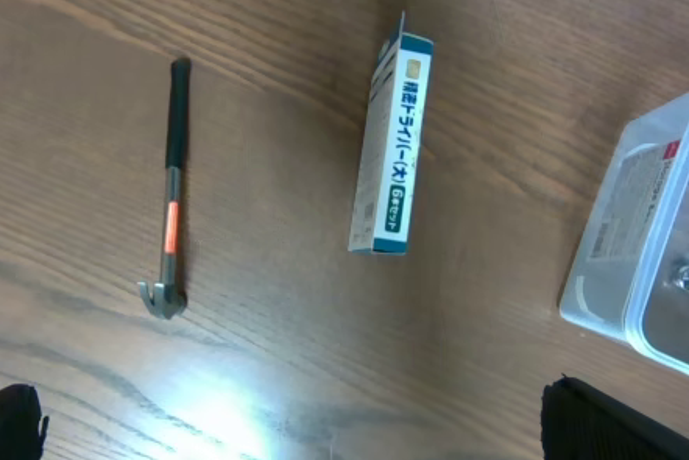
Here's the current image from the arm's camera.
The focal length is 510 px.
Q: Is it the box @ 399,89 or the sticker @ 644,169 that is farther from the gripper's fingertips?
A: sticker
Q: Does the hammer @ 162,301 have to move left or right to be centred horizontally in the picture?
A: right
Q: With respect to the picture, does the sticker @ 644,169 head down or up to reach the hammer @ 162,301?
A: down
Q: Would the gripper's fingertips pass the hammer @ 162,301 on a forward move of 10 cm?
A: Nope
